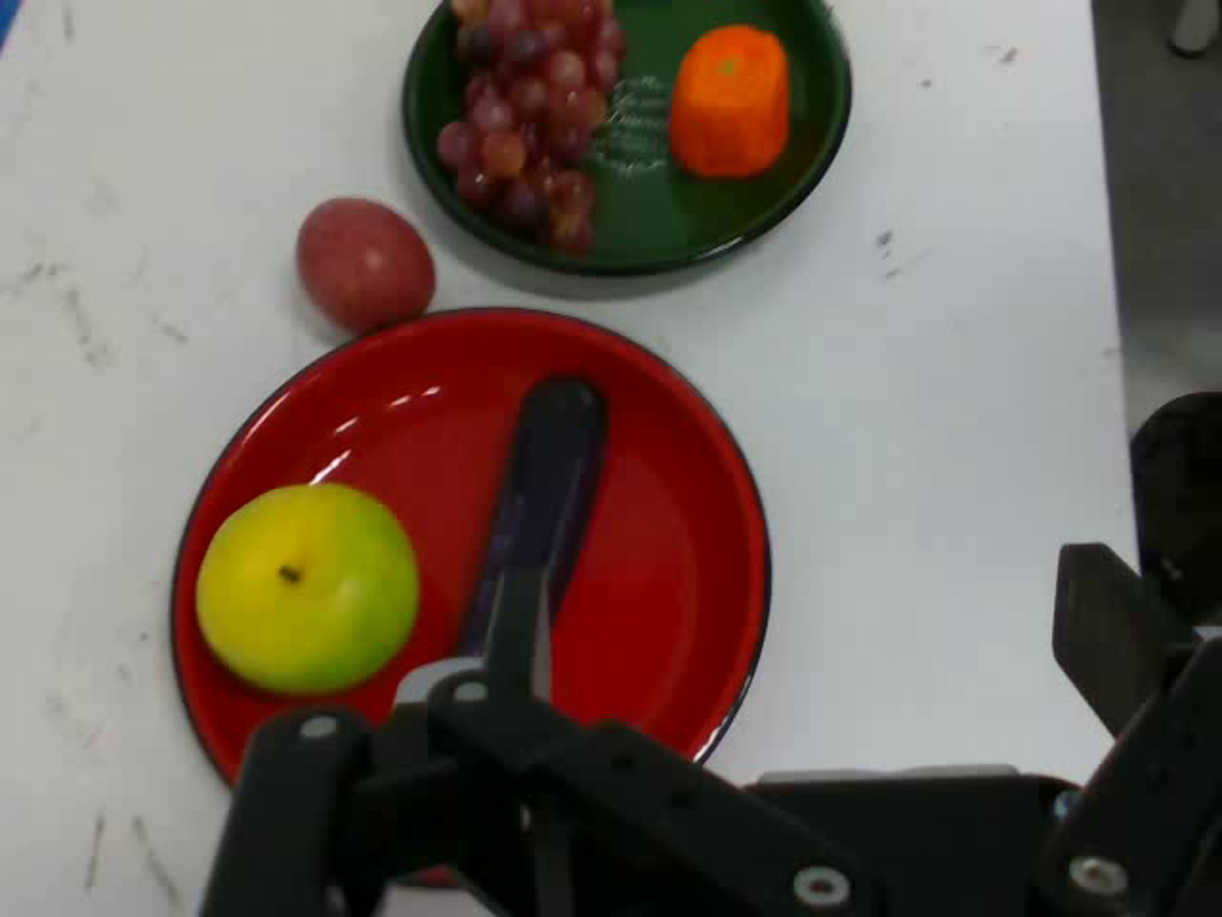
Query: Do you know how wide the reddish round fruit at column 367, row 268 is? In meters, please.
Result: About 0.058 m
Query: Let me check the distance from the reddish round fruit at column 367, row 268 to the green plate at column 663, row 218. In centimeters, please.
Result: About 14.9 cm
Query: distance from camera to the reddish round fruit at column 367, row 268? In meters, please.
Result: About 0.513 m
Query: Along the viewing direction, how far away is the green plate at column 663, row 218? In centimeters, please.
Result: About 57.0 cm
